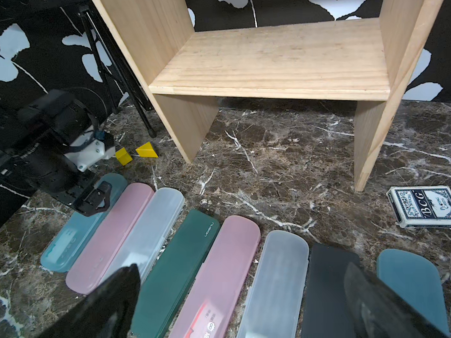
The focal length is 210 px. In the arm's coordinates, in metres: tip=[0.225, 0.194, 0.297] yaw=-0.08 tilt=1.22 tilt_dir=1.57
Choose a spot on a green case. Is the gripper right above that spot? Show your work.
Green case: at (169, 281)
Where the gripper would land: (282, 336)
Offset right in the picture ≈ -0.178 m
Offset up in the picture ≈ 0.067 m
Picture right, in the arm's axes = (cos(yaw), sin(yaw)) = (cos(-0.08), sin(-0.08)) = (0.997, -0.080)
Picture up, in the arm's axes = (-sin(yaw), cos(yaw)) = (0.080, 0.997)
Move = offset right · picture right + offset up · picture up = -0.178 · (0.997, -0.080) + 0.067 · (0.080, 0.997) = (-0.172, 0.081) m
Goal = tip + move = (0.225, 0.194) + (-0.172, 0.081) = (0.053, 0.275) m
Distance to move = √((-0.172)² + 0.081²) = 0.190 m
Lined up (within 0.02 m)? 0.190 ≥ 0.02, so no
